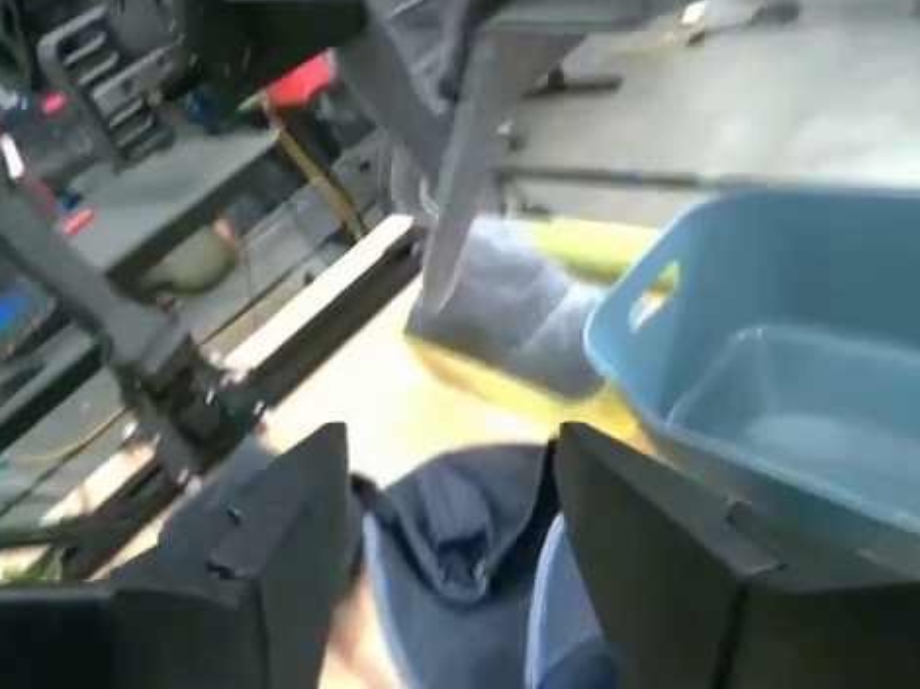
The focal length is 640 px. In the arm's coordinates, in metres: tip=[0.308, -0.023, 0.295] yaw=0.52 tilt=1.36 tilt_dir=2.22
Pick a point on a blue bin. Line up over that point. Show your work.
Blue bin: at (823, 378)
Where the gripper would land: below the image
Gap right in the image: about 0.143 m
Gap up in the image: about 0.264 m
Image right, in the arm's axes = (cos(yaw), sin(yaw)) = (cos(0.52), sin(0.52)) = (0.868, 0.497)
Image up, in the arm's axes = (-sin(yaw), cos(yaw)) = (-0.497, 0.868)
Move = gap right * image right + gap up * image up = 0.143 * (0.868, 0.497) + 0.264 * (-0.497, 0.868) = (-0.007, 0.300) m
Goal = tip + move = (0.308, -0.023) + (-0.007, 0.300) = (0.301, 0.277) m
Length of the move = sqrt((-0.007)^2 + 0.300^2) = 0.300 m
Lined up before the move (within 0.02 m)? 0.300 >= 0.02, so no
